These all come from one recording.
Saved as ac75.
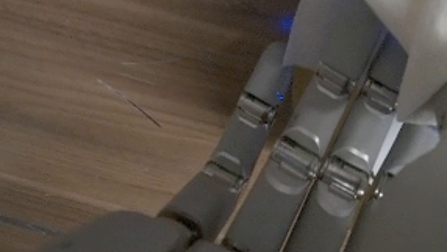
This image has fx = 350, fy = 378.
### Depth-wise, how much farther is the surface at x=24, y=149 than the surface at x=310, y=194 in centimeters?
14.5

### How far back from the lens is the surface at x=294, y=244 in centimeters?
9.3

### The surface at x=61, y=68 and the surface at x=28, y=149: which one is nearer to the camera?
surface at x=61, y=68

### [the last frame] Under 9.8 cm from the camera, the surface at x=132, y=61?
no

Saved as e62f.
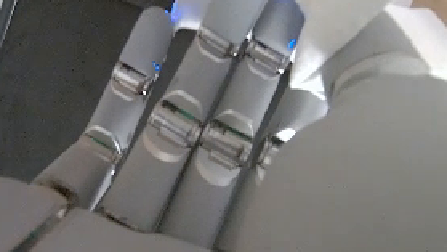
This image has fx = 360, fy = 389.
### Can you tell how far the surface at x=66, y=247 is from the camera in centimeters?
6.3

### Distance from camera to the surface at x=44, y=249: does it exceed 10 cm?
no

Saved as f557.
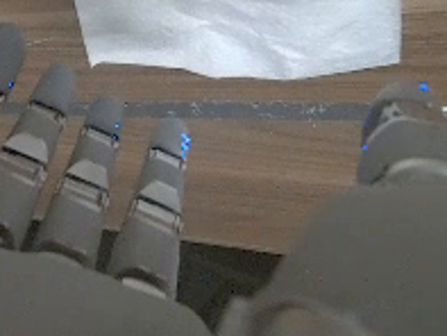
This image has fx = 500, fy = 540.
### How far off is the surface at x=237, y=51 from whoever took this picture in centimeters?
24.2

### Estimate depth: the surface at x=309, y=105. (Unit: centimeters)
28.3

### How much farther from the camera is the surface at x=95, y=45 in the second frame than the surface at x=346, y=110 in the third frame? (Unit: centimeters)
32.2

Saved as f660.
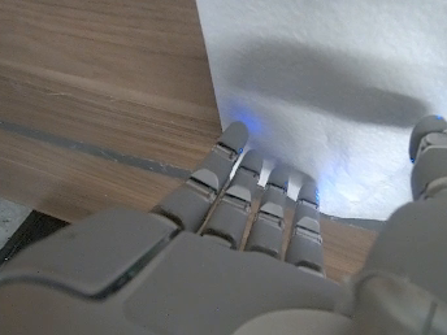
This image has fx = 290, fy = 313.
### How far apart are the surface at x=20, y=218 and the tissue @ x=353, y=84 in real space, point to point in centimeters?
76.4

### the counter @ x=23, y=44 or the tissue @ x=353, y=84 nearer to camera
tissue

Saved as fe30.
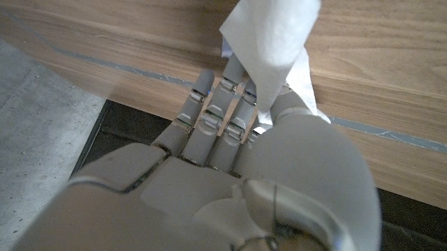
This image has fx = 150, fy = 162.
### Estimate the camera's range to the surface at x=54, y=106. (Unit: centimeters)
51.2

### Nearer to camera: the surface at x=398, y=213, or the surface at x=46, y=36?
surface at x=46, y=36

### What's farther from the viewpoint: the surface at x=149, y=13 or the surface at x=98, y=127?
surface at x=98, y=127

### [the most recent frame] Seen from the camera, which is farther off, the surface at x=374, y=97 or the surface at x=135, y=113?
surface at x=135, y=113

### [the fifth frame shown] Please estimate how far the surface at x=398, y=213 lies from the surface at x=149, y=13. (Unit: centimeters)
62.4

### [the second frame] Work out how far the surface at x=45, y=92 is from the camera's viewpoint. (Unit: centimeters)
62.5

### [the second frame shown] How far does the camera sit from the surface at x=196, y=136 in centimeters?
10.4

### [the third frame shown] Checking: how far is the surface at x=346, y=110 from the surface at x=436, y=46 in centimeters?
5.8

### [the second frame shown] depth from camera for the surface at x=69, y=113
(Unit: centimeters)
61.2

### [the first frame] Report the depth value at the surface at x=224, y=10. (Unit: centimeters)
13.3

